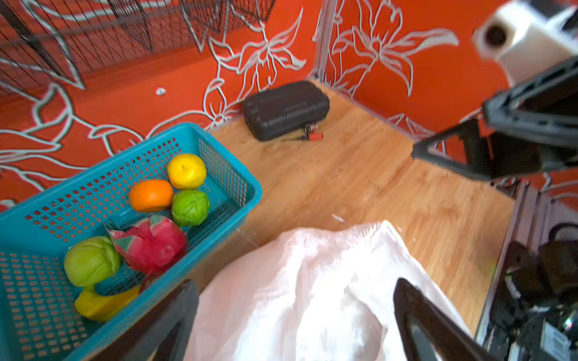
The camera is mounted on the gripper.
If someone blew on the yellow banana from the side facing the middle of the photo, which way would it drift in the image, left or right? Return JSON. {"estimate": "left"}
Using the usual image convention with the origin at the top-left corner, which has a smaller row index: the yellow banana or the dragon fruit at (151, 246)? Return JSON. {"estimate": "the dragon fruit"}
